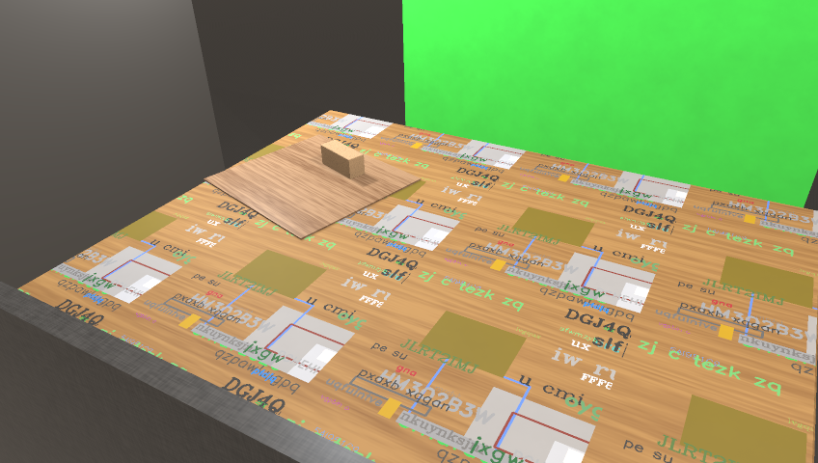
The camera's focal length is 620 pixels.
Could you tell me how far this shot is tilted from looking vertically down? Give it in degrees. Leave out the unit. 57
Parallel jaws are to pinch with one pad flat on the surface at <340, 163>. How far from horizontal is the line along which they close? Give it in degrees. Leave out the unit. 0
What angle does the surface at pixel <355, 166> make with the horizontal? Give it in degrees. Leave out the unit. 90
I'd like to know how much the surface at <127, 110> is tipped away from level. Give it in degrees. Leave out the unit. 90
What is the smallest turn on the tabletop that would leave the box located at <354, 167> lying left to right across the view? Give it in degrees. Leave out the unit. 49
